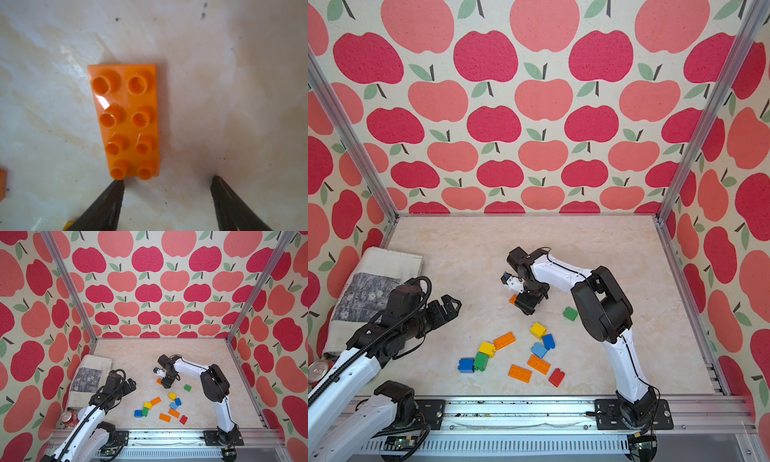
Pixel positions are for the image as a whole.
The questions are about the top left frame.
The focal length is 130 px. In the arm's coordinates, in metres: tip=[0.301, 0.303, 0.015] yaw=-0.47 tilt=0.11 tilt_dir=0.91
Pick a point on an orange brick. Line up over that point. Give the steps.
Orange brick: at (126, 119)
Where the gripper would land: (167, 180)
Gap right in the picture ~ -0.024 m
Gap up in the picture ~ 0.051 m
Picture right, in the arm's axes = (cos(yaw), sin(yaw)) = (cos(-0.47), sin(-0.47)) = (0.892, -0.453)
Picture up, in the arm's axes = (-sin(yaw), cos(yaw)) = (0.453, 0.892)
Move = gap right * picture right + gap up * picture up = -0.024 * (0.892, -0.453) + 0.051 * (0.453, 0.892) = (0.002, 0.056) m
Goal = tip + move = (0.301, 0.303) + (0.002, 0.056) = (0.303, 0.359) m
Length of the move = sqrt(0.002**2 + 0.056**2) = 0.056 m
Lined up before moving (within 0.02 m)? 0.056 >= 0.02, so no
